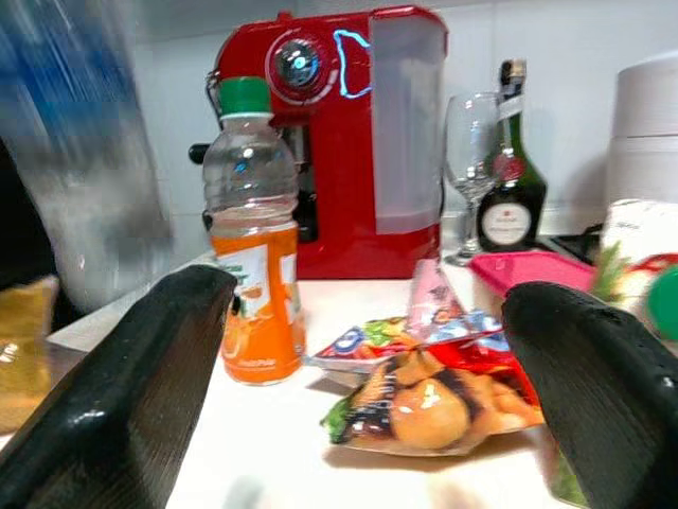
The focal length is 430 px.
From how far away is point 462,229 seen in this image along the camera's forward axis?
58.6cm

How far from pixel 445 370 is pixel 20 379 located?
0.205 metres

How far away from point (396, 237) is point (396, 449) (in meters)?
0.309

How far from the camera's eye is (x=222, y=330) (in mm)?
98

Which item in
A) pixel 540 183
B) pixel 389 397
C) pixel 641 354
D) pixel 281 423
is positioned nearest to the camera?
pixel 641 354

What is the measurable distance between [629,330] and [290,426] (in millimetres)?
198

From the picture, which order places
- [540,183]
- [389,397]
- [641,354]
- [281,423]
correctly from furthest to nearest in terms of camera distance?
1. [540,183]
2. [281,423]
3. [389,397]
4. [641,354]

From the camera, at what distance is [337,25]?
432 mm

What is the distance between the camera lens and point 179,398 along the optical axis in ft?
0.235

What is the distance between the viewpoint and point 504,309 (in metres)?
0.102

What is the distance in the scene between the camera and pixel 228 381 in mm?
287

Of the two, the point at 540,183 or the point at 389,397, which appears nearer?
the point at 389,397

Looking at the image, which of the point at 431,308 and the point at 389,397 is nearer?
the point at 389,397

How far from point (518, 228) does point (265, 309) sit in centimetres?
39.3

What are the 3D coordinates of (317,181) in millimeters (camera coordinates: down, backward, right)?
(-74, -476, -24)

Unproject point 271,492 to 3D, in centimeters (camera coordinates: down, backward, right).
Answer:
(10.9, -19.0, -3.0)

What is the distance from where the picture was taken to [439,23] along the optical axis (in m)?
0.464

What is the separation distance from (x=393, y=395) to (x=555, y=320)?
12.5 cm

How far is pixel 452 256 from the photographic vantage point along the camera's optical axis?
547 millimetres

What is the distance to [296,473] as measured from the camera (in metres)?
0.199

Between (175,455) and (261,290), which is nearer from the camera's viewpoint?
(175,455)

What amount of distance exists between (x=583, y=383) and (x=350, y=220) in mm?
410

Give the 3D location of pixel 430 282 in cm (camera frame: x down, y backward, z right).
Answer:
(2.3, -28.7, 6.1)
